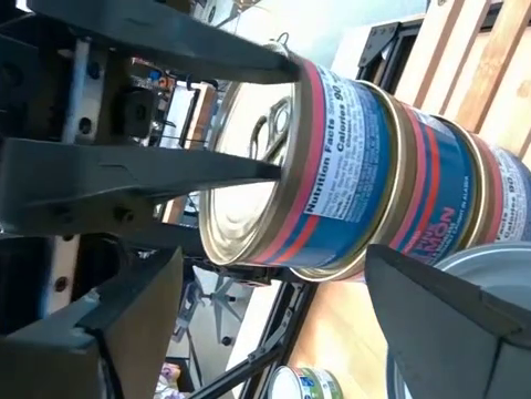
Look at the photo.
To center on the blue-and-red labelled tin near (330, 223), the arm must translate right.
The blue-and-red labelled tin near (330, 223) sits eleven centimetres from the camera.
